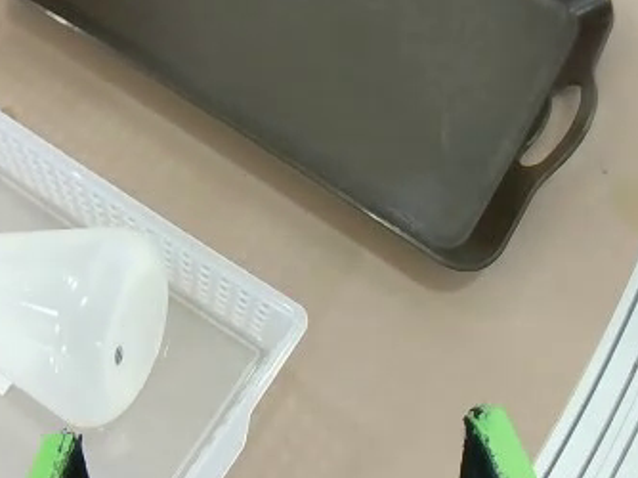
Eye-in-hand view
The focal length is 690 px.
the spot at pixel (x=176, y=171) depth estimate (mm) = 432
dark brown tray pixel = (x=304, y=25)
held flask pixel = No held flask visible
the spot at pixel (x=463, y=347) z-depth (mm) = 420
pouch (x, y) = Not in view
